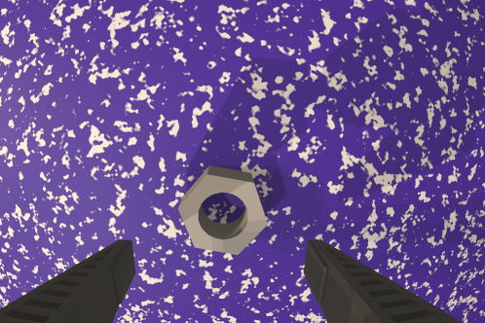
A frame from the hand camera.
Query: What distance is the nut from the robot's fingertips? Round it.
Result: 3cm
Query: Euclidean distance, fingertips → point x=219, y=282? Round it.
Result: 6cm
